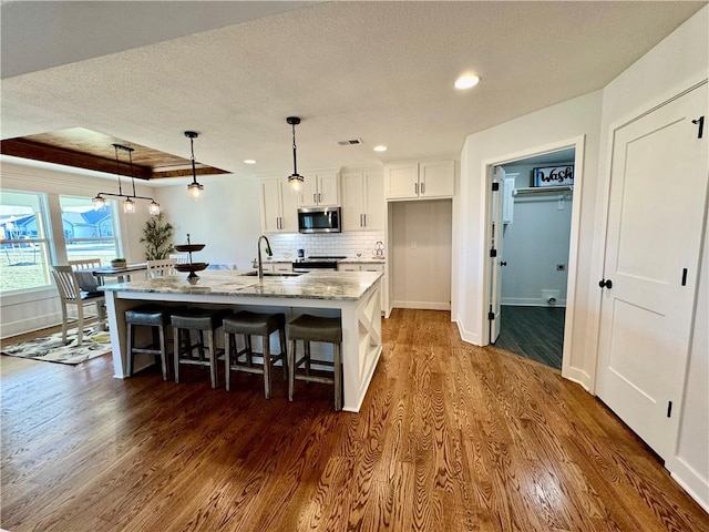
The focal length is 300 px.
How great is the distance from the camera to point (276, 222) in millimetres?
5215

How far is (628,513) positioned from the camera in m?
1.40

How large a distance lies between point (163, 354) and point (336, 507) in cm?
213

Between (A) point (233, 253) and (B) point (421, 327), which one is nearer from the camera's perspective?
(B) point (421, 327)

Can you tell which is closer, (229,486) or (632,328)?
(229,486)

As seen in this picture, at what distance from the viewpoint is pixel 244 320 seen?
2490 millimetres

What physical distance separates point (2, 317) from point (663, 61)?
7317 mm

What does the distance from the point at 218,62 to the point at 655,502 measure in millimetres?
3356

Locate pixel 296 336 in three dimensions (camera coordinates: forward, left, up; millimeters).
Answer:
(2311, 454, -549)

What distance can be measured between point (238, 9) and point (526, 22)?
4.63 ft

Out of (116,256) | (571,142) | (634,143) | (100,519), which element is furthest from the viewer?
(116,256)

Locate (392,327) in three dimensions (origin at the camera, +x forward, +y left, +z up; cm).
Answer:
(417, -54, -87)

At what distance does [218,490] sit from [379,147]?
11.8 ft

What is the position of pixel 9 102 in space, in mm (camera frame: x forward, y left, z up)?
(2268, 2643, 1252)

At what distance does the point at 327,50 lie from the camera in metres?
1.70

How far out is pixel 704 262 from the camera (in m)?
1.47

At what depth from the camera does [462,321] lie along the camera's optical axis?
379 cm

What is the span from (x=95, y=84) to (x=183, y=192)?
4.50m

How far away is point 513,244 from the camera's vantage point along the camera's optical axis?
5.07 meters

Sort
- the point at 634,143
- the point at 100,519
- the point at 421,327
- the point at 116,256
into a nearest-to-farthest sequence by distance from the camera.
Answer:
the point at 100,519 → the point at 634,143 → the point at 421,327 → the point at 116,256

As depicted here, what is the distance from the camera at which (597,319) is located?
234 cm

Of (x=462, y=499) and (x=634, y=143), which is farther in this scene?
(x=634, y=143)

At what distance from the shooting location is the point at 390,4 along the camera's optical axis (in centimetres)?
137
